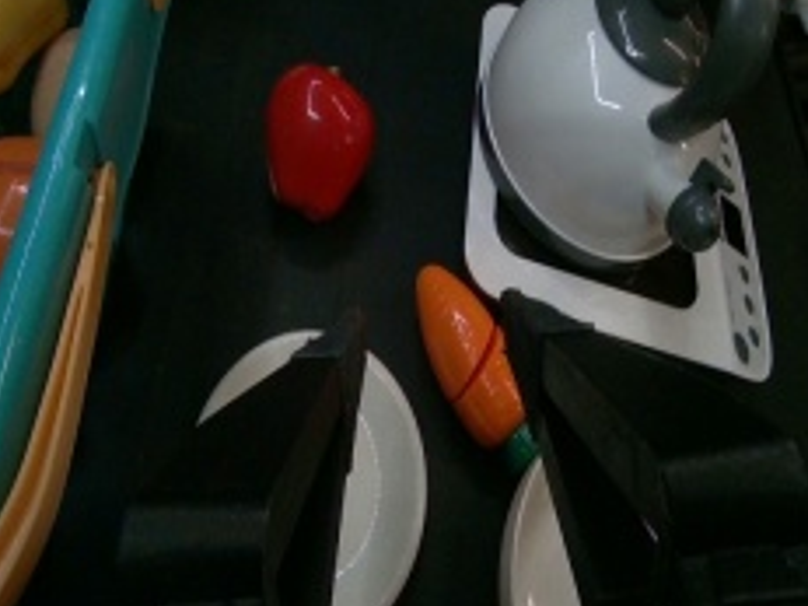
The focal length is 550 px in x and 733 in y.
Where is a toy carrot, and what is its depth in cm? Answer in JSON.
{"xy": [473, 359], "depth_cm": 23.9}
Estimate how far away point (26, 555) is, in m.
0.103
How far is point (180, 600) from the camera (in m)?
0.069
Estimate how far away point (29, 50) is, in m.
0.235
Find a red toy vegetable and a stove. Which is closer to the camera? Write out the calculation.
Red toy vegetable: at (320, 141), depth ~ 25.2 cm
Stove: at (641, 295), depth ~ 27.8 cm
Compare the depths: 25.2 < 27.8
Closer: red toy vegetable
